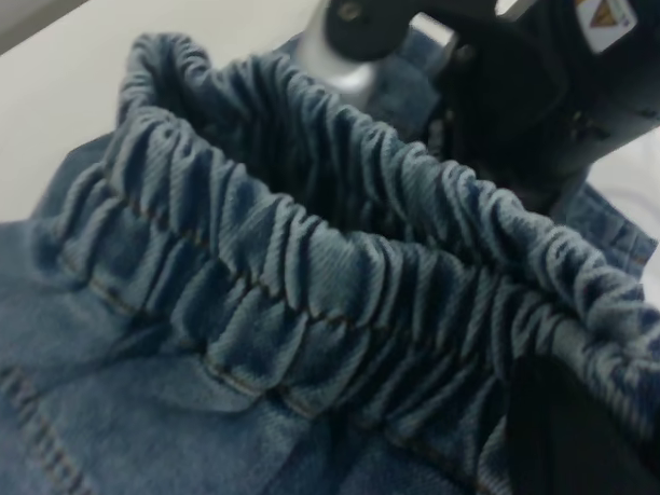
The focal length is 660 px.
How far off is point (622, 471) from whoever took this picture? Around 8.0 cm.
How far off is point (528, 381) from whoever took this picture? Around 10.9 cm.
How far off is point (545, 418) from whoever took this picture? Around 9.6 cm.
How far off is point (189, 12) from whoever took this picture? Around 34.6 cm.
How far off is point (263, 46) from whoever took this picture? Around 34.9 cm.
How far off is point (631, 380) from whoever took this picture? Around 10.2 cm.
